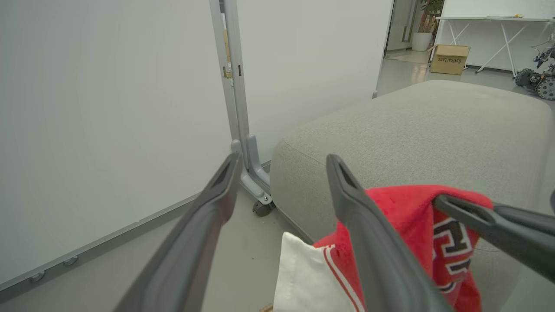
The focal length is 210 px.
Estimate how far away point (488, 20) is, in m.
2.670
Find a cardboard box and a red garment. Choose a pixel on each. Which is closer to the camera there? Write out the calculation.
Cardboard box: pixel (449, 54), depth ≈ 269.0 cm
Red garment: pixel (440, 241), depth ≈ 13.8 cm
Compare the depths: 13.8 < 269.0
Answer: red garment
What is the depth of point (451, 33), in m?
3.070
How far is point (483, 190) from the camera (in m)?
0.360
